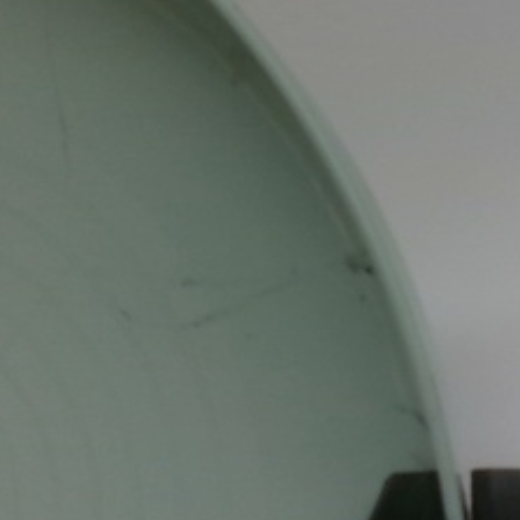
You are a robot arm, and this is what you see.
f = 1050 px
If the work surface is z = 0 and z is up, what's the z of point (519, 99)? 0.0 cm
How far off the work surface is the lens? 33.5 cm
